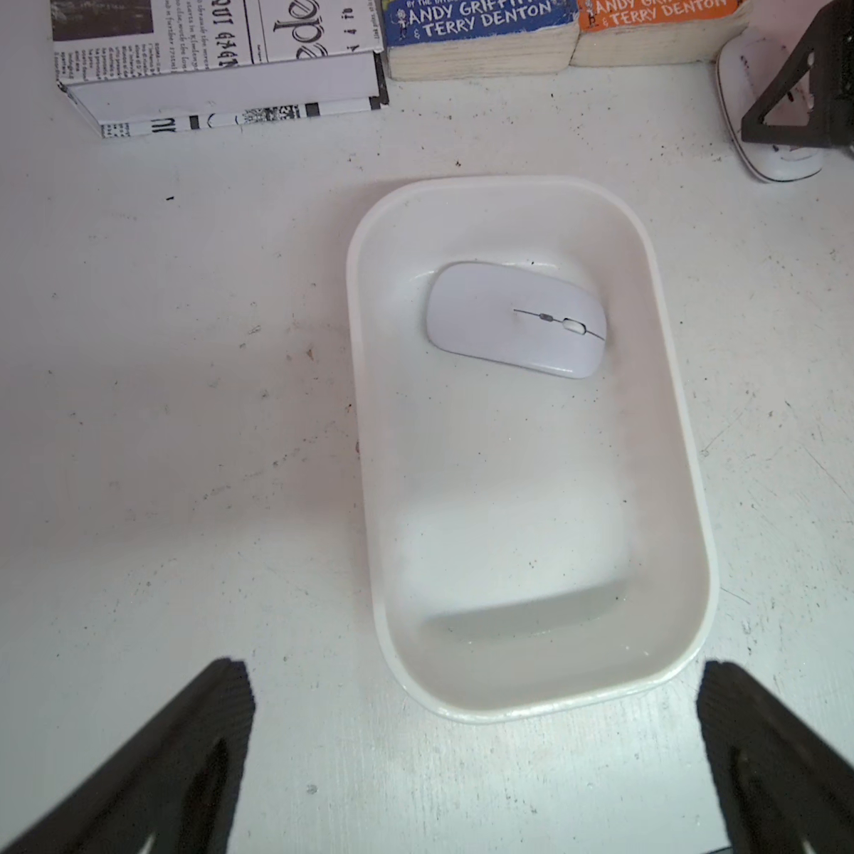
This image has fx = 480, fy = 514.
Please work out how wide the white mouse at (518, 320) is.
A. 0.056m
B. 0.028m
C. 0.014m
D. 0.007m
A
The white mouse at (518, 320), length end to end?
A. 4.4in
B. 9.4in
A
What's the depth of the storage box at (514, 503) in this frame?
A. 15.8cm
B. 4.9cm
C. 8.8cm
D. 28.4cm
D
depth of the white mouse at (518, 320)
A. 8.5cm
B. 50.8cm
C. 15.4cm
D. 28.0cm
D
